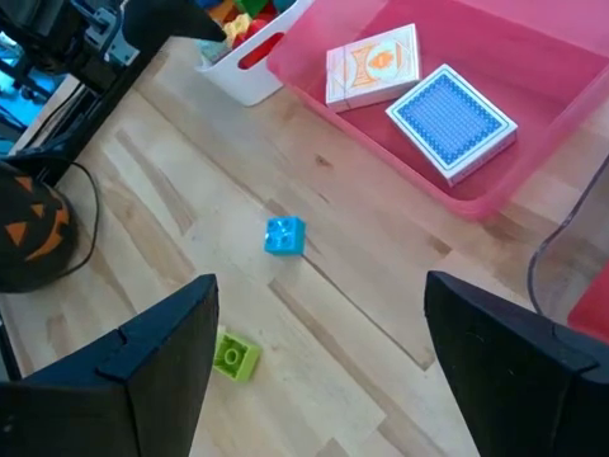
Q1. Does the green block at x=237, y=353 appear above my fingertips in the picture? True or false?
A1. false

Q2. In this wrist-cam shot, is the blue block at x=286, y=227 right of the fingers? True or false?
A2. false

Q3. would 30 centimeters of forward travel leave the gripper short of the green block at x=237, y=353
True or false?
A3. false

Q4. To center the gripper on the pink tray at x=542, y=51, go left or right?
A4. right

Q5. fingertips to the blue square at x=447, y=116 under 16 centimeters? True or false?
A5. false

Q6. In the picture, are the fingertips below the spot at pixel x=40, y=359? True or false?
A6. false

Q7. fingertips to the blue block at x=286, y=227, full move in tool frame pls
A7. 1.6 centimeters to the left / 8.2 centimeters down / 26.4 centimeters forward

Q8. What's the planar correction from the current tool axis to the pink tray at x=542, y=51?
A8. 20.1 centimeters to the right / 7.1 centimeters up

